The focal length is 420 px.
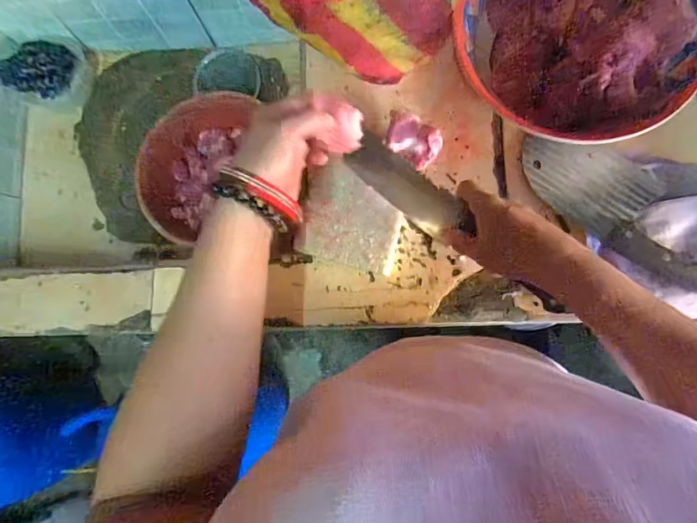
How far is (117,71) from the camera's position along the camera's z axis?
71.6 cm

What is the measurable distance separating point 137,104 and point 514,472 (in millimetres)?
748

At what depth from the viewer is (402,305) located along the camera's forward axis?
1.488 ft

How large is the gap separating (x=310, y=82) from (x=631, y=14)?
0.346m

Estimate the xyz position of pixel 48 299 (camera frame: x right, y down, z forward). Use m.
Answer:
(-0.335, 0.044, 0.523)

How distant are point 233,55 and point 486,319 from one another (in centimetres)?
56.4

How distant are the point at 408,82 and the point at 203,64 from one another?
378 mm

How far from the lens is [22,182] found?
693 millimetres

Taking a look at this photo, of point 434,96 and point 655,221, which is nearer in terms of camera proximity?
point 655,221

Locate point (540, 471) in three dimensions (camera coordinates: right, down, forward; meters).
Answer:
(0.075, 0.081, 0.157)

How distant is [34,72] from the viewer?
0.688 meters

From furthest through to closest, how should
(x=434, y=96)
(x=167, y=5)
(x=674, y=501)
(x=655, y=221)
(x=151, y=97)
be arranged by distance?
(x=151, y=97) > (x=167, y=5) > (x=434, y=96) > (x=655, y=221) > (x=674, y=501)

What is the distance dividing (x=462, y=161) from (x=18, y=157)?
660 millimetres

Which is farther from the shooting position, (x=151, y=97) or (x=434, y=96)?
(x=151, y=97)

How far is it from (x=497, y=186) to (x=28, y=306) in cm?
54.8

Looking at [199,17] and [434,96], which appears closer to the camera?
[434,96]

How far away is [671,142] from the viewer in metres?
0.481

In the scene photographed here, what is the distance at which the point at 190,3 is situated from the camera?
63.0cm

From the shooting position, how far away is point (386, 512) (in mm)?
154

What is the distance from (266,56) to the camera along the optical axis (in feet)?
2.311

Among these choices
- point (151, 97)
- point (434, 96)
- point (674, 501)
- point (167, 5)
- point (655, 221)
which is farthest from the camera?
point (151, 97)

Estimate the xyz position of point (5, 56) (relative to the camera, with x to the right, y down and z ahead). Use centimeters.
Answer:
(-49.1, -29.8, 67.6)

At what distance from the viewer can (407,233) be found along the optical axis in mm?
463
